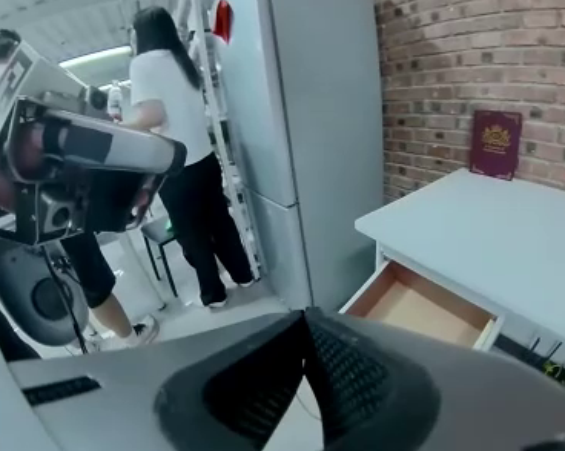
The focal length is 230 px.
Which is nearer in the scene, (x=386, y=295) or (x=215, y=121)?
(x=386, y=295)

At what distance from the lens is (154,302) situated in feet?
4.49

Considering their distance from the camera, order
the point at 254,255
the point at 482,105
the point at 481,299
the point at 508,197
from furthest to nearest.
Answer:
the point at 254,255 > the point at 482,105 > the point at 508,197 > the point at 481,299

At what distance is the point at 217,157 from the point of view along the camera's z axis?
1097mm

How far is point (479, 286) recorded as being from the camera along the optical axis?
289 mm

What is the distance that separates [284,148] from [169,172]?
62.5cm

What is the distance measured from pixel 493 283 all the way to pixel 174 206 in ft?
3.70

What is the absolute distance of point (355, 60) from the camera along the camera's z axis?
28.00 inches

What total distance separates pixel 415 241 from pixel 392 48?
2.828ft

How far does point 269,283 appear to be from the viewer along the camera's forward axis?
1.42 m

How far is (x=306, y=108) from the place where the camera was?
2.305 feet

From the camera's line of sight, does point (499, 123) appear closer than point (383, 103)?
Yes

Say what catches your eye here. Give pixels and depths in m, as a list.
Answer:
- drawer (422,304): 0.531 m

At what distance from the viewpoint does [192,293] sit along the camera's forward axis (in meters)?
1.47

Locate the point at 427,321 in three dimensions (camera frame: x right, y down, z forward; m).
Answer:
(0.349, 0.247, 0.498)

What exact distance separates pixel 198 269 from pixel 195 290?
15.02 inches

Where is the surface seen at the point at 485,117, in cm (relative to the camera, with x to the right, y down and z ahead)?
(65.1, -33.3, 53.1)

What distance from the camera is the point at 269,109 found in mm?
659
